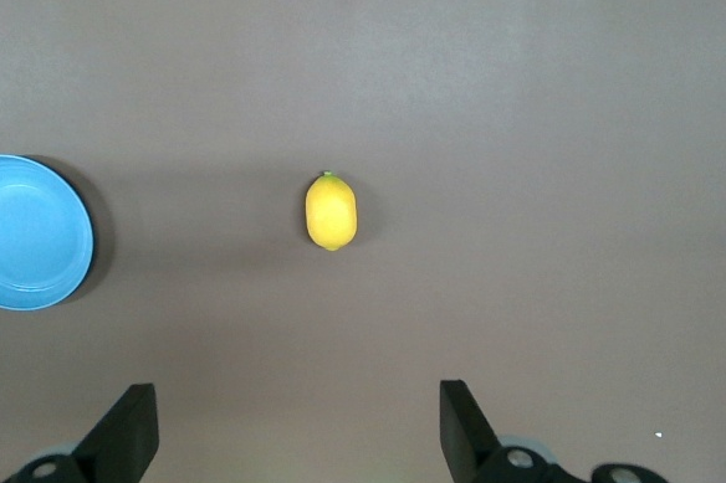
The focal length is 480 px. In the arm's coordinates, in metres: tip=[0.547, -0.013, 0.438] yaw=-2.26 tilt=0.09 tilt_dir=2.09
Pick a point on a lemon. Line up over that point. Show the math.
Lemon: pixel (331, 212)
Where the gripper would land: (329, 197)
Gap right in the image ≈ 0.002 m
Gap up in the image ≈ -0.017 m
Image right, in the arm's axes = (cos(yaw), sin(yaw)) = (cos(-2.26), sin(-2.26)) = (-0.636, -0.772)
Image up, in the arm's axes = (-sin(yaw), cos(yaw)) = (0.772, -0.636)
Move = gap right × image right + gap up × image up = 0.002 × (-0.636, -0.772) + (-0.017) × (0.772, -0.636) = (-0.014, 0.009) m
New position = tip + move = (0.547, -0.013) + (-0.014, 0.009) = (0.533, -0.004) m
Distance to move = √((-0.014)² + 0.009²) = 0.017 m
Already lined up (within 0.02 m)? 0.017 < 0.02, so yes
